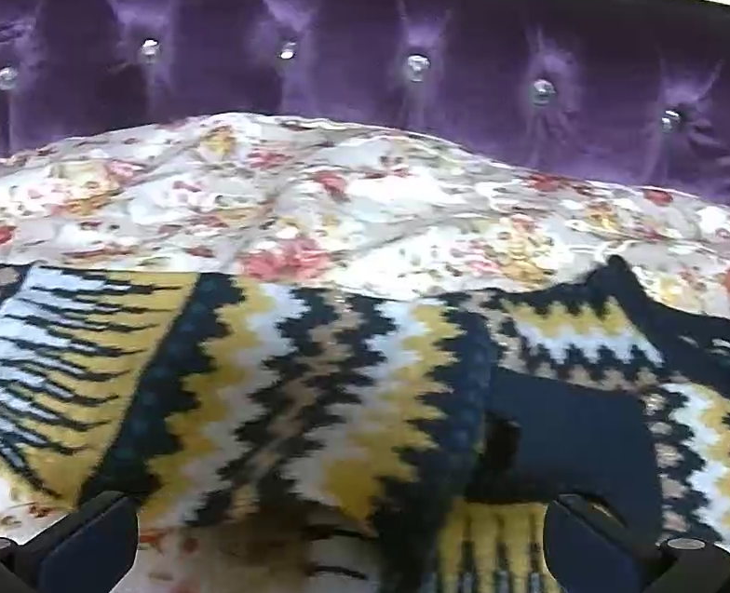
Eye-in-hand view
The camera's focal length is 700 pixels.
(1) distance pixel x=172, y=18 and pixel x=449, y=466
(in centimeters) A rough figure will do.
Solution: 38 cm
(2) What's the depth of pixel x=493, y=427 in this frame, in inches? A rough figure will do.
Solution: 8 in
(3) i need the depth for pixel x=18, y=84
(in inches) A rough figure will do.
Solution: 17 in
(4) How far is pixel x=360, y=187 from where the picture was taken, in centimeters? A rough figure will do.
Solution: 38 cm
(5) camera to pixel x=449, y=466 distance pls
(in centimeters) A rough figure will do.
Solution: 18 cm
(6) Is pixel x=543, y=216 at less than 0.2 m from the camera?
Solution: no
